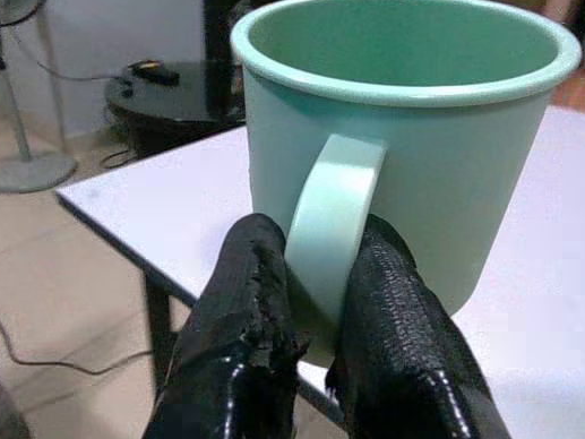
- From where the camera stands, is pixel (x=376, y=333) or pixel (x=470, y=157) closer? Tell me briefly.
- pixel (x=376, y=333)
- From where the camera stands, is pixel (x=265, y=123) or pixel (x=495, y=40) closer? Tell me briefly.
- pixel (x=265, y=123)
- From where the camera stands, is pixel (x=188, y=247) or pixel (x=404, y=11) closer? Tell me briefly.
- pixel (x=404, y=11)
